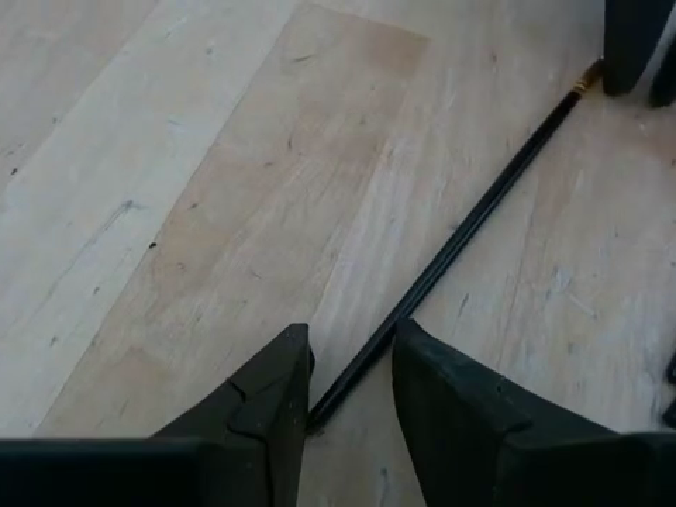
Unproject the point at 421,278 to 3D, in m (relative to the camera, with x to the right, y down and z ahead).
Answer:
(0.021, 0.006, 0.118)

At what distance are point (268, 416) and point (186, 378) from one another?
0.050 m

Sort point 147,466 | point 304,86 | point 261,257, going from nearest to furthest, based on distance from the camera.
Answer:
point 147,466 → point 261,257 → point 304,86

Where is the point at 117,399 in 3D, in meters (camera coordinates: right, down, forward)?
(-0.051, 0.033, 0.100)

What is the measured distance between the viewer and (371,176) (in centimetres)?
12.9

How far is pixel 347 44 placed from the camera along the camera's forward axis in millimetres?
146

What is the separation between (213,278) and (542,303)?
8.4 cm

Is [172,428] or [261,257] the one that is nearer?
[172,428]

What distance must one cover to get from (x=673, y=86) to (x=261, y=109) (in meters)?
0.121

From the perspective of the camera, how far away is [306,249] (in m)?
0.119

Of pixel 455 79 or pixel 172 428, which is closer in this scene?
pixel 172 428

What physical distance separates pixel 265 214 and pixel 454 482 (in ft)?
0.254

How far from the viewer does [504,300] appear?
0.388ft

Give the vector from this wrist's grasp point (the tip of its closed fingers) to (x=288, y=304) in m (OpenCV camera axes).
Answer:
(-0.014, -0.007, 0.003)

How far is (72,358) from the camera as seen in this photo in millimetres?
104

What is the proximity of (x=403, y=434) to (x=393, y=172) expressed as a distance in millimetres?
69

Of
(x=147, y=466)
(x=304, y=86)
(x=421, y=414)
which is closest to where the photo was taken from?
(x=147, y=466)

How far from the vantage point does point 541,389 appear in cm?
11.1

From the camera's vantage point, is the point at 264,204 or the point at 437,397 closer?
the point at 437,397

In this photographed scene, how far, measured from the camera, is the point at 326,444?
102mm

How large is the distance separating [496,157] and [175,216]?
9.2cm

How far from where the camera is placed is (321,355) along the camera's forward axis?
10.9 cm

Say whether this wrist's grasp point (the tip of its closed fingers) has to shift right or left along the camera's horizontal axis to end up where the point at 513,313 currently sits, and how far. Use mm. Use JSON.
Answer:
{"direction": "right", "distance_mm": 42}

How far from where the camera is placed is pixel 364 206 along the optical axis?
0.125 meters

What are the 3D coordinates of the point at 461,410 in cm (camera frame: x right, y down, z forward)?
(1.8, 2.3, 6.8)

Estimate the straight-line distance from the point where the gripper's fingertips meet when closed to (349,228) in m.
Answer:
0.029

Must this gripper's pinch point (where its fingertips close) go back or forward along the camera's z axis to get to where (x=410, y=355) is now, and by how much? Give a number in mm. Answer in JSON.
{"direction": "back", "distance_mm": 20}
